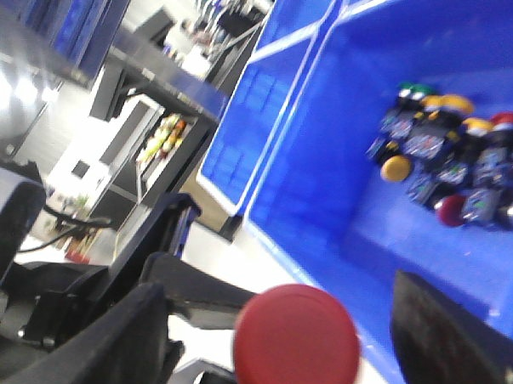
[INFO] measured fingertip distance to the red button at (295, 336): 1 cm
